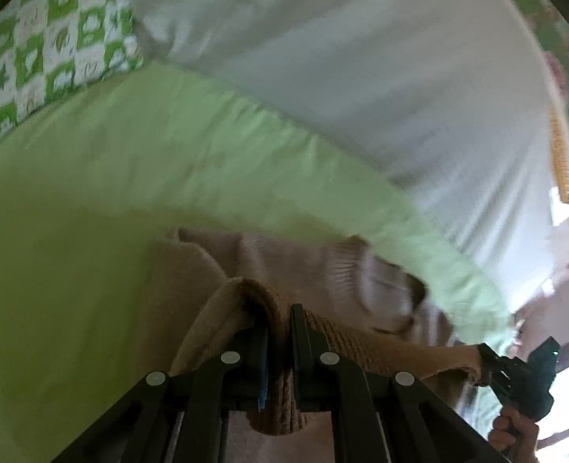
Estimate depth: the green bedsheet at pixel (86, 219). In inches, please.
roughly 5 inches
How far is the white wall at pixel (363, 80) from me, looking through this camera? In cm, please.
roughly 23 centimeters
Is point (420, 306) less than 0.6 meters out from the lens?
yes
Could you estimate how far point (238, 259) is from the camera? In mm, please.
roughly 163 millimeters
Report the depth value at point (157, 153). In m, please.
roughly 0.16 meters
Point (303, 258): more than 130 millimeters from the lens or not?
yes
